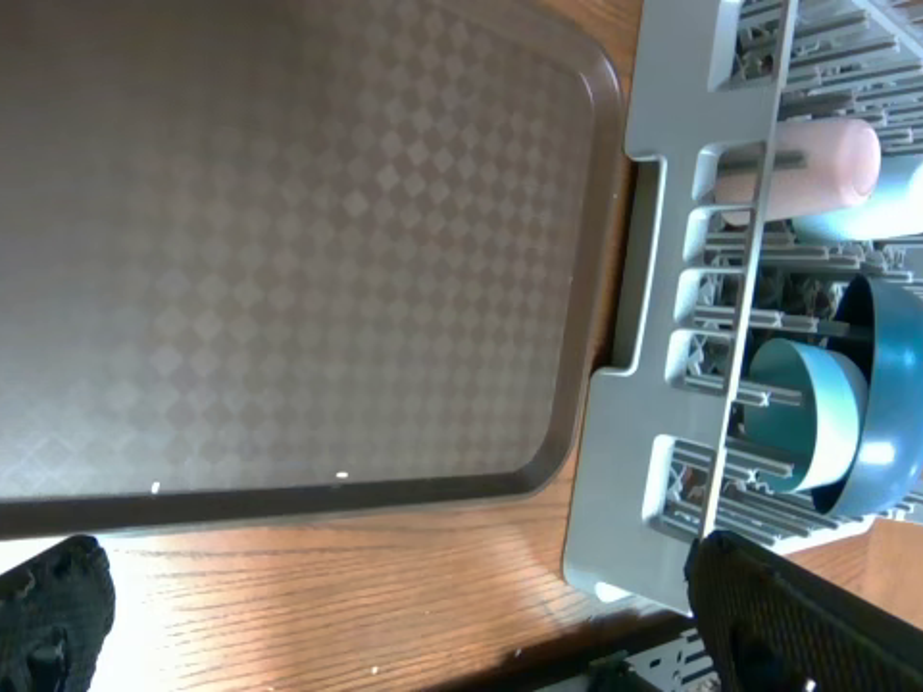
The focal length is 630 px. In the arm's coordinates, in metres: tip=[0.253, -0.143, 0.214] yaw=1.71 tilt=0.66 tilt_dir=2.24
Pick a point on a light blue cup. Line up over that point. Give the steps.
Light blue cup: at (810, 431)
Where the gripper would land: (112, 361)
Error right in the image ≈ 0.425 m
Error up in the image ≈ -0.069 m
Image right, in the arm's axes = (cos(yaw), sin(yaw)) = (cos(1.71), sin(1.71)) = (-0.139, 0.990)
Image up, in the arm's axes = (-sin(yaw), cos(yaw)) = (-0.990, -0.139)
Move = error right · image right + error up · image up = 0.425 · (-0.139, 0.990) + (-0.069) · (-0.990, -0.139) = (0.009, 0.430) m
New position = tip + move = (0.253, -0.143) + (0.009, 0.430) = (0.262, 0.287) m
Distance to move = √(0.009² + 0.430²) = 0.430 m
Lined up to begin with (within 0.02 m)? 0.430 ≥ 0.02, so no
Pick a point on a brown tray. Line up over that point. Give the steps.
Brown tray: at (191, 233)
Where the gripper would land: (112, 361)
Error right in the image ≈ 0.036 m
Error up in the image ≈ 0.057 m
Image right, in the arm's axes = (cos(yaw), sin(yaw)) = (cos(1.71), sin(1.71)) = (-0.139, 0.990)
Image up, in the arm's axes = (-sin(yaw), cos(yaw)) = (-0.990, -0.139)
Move = error right · image right + error up · image up = 0.036 · (-0.139, 0.990) + 0.057 · (-0.990, -0.139) = (-0.061, 0.028) m
New position = tip + move = (0.253, -0.143) + (-0.061, 0.028) = (0.192, -0.115) m
Distance to move = √((-0.061)² + 0.028²) = 0.067 m
Lined up to begin with (within 0.02 m)? 0.067 ≥ 0.02, so no
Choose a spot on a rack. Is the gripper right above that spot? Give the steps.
Rack: at (747, 66)
Where the gripper would land: (112, 361)
Error right in the image ≈ 0.356 m
Error up in the image ≈ 0.168 m
Image right, in the arm's axes = (cos(yaw), sin(yaw)) = (cos(1.71), sin(1.71)) = (-0.139, 0.990)
Image up, in the arm's axes = (-sin(yaw), cos(yaw)) = (-0.990, -0.139)
Move = error right · image right + error up · image up = 0.356 · (-0.139, 0.990) + 0.168 · (-0.990, -0.139) = (-0.216, 0.329) m
New position = tip + move = (0.253, -0.143) + (-0.216, 0.329) = (0.037, 0.186) m
Distance to move = √((-0.216)² + 0.329²) = 0.394 m
Lined up (within 0.02 m)? 0.394 ≥ 0.02, so no
